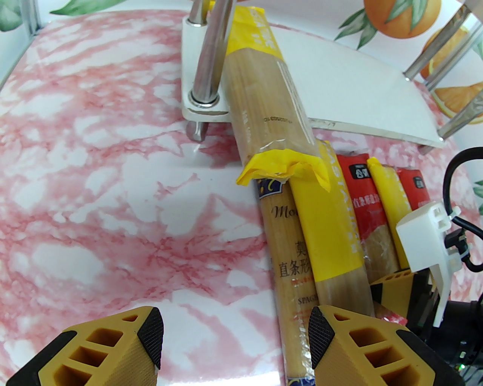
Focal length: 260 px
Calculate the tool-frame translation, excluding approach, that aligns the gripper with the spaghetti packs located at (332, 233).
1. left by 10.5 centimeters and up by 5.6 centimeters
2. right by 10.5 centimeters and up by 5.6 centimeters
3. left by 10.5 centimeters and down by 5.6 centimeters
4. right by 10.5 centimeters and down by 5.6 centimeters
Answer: 4. right by 10.5 centimeters and down by 5.6 centimeters
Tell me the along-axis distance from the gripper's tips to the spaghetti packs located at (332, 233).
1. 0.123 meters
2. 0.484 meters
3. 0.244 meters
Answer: 1. 0.123 meters
